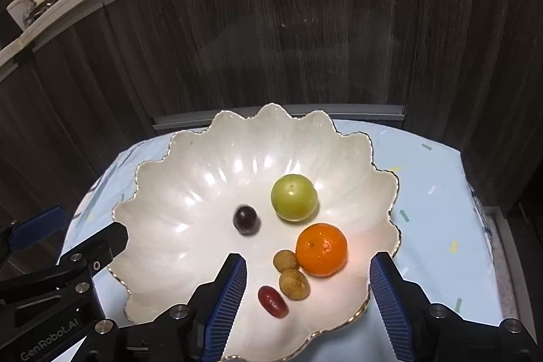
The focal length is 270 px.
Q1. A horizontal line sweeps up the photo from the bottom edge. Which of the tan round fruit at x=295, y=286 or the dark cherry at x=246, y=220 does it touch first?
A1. The tan round fruit

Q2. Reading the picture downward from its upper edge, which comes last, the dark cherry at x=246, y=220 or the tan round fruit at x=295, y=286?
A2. The tan round fruit

